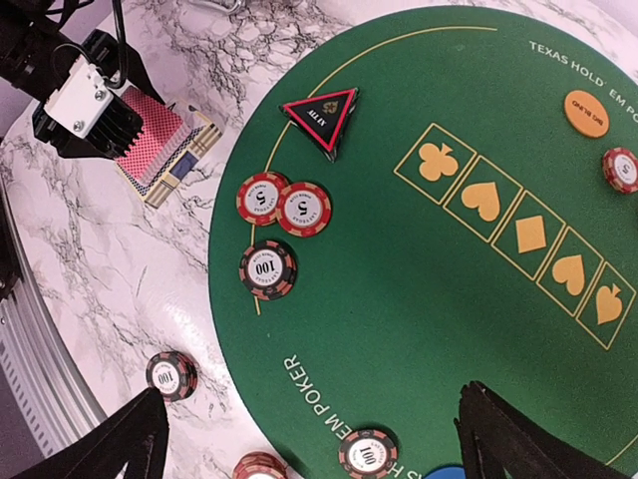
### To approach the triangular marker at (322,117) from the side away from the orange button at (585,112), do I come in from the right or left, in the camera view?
left

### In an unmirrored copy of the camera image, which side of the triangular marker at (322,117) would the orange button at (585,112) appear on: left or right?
right

